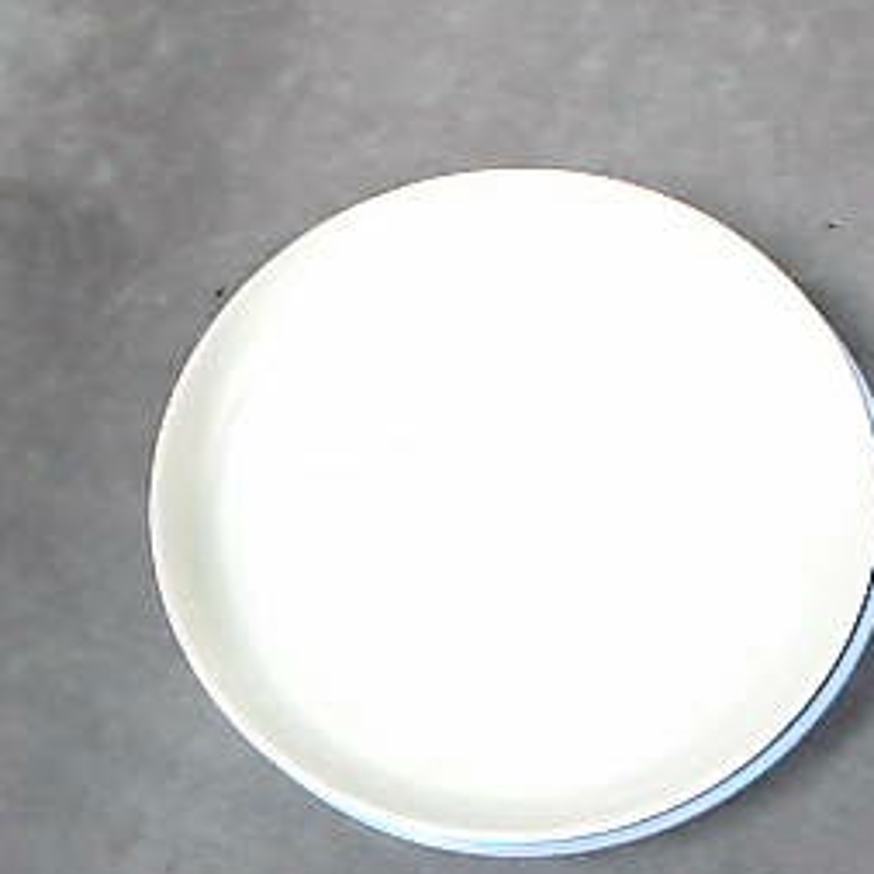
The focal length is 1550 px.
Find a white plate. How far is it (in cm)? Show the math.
Pixel: (519, 502)
Opposite edges: (273, 762), (771, 264)
Apparent size = √((771 − 273)² + (762 − 264)²) = 704 px
Physical size ≈ 20.1 cm
Distance from the camera = focal length × physical size / apparent size = 1550 × 20.1 / 704 = 44.3 cm
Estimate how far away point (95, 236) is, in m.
0.566
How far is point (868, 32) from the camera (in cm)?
52.9
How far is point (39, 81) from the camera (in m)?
0.624
